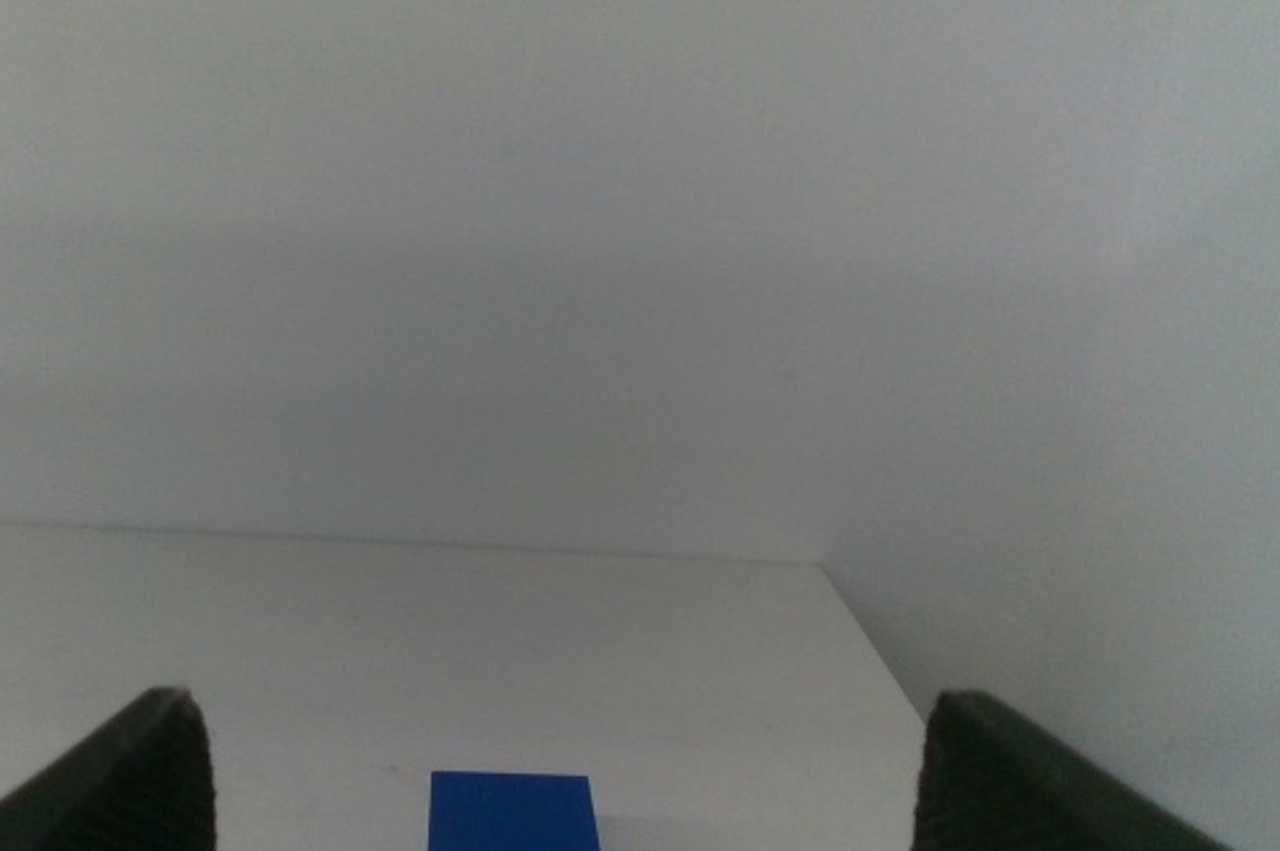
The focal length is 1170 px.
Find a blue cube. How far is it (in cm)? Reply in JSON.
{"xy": [512, 844], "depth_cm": 33.9}
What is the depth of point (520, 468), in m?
0.664
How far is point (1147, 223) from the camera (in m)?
0.612
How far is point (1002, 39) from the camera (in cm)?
59.6
